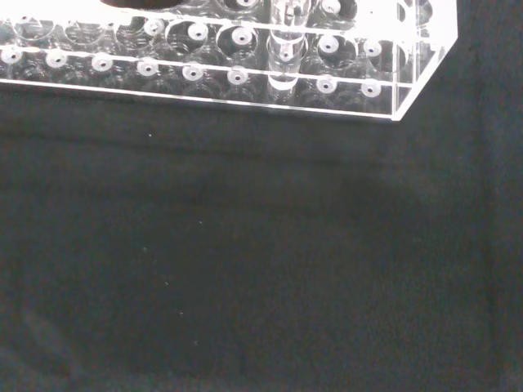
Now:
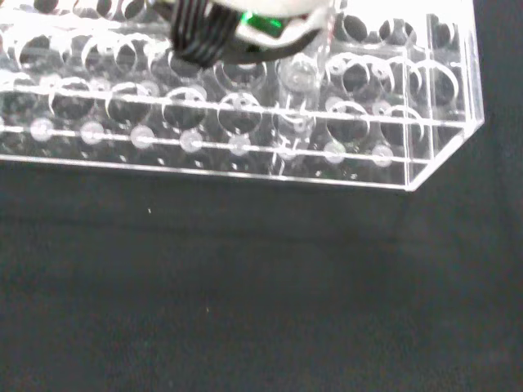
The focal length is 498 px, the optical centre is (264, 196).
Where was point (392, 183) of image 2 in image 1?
[380, 113]
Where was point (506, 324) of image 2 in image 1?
[478, 241]
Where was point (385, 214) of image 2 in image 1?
[371, 141]
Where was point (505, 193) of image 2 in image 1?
[485, 125]
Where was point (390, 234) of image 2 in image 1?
[375, 160]
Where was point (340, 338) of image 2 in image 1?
[325, 249]
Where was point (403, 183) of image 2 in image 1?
[390, 112]
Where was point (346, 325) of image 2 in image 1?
[331, 238]
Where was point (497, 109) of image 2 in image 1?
[483, 46]
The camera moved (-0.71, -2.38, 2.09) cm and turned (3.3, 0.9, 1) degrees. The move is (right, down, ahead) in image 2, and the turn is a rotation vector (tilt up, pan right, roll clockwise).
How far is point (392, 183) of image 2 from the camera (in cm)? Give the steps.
Same point in image 1: (380, 113)
Lens distortion: small
Corrected for the turn = (380, 113) rotated by (-3.3, -0.9, -1) degrees = (370, 141)
Disparity in y = 141 - 183 = -42 px
Pixels from centre = 141 - 196 = -55 px
Depth = (focal length * move down - pixels from centre * move ahead) / disparity = (498 * (-2.38) - (-55) * 2.09) / (-42) = (-1185.24 - (-114.95)) / (-42) = -1070.29 / (-42) = 25.5 cm
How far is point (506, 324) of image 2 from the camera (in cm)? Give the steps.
Same point in image 1: (478, 241)
Lens distortion: small
Corrected for the turn = (478, 241) rotated by (-3.3, -0.9, -1) degrees = (471, 266)
Disparity in y = 266 - 324 = -58 px
Pixels from centre = 266 - 196 = 70 px
Depth = (focal length * move down - pixels from centre * move ahead) / disparity = (498 * (-2.38) - 70 * 2.09) / (-58) = (-1185.24 - 146.3) / (-58) = -1331.54 / (-58) = 23.0 cm
